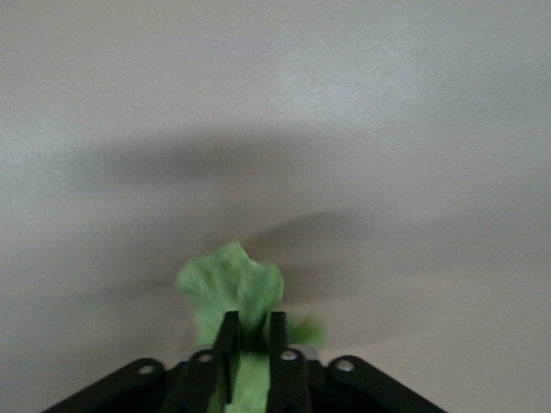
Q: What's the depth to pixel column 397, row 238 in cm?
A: 20.6 centimetres
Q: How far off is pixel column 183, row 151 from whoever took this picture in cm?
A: 19.6 centimetres
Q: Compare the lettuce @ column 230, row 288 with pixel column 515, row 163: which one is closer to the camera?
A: the lettuce @ column 230, row 288
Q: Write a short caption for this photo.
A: Gripper holding a leafy green piece
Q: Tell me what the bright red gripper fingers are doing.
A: The fingers are black; they're gripping something leafy.
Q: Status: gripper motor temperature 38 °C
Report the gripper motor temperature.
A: The gripper motor temperature is 38 °C.
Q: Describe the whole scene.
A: A black two-fingered gripper at the bottom of the view holds a light green, leafy piece that looks like lettuce. Behind it is a plain, greyish surface with soft, blurry shadows across it.
